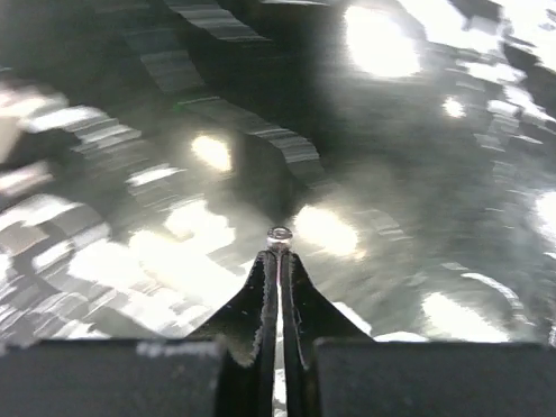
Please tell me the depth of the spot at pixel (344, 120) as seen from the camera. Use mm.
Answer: ~147 millimeters
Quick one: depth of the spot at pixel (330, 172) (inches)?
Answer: ~6.1 inches
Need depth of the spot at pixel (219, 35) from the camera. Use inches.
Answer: ~5.3 inches
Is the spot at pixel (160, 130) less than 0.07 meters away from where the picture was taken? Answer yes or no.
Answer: No
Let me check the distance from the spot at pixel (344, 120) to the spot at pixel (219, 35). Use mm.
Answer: ~48 millimeters
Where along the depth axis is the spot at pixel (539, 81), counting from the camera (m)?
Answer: ~0.138 meters
